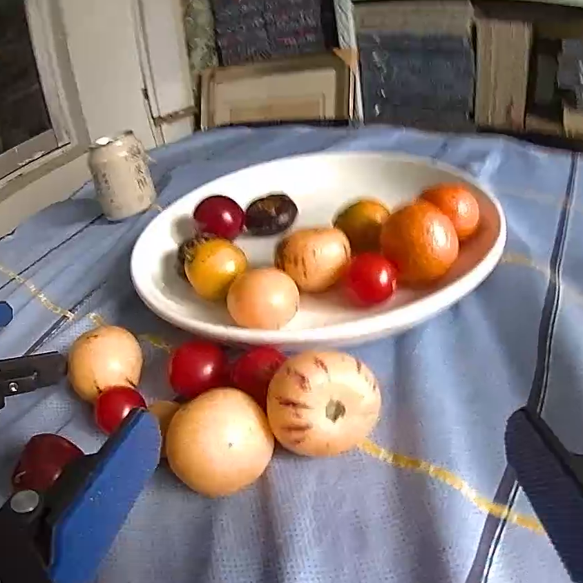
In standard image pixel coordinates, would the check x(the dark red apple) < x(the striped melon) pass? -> yes
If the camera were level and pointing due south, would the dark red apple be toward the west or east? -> east
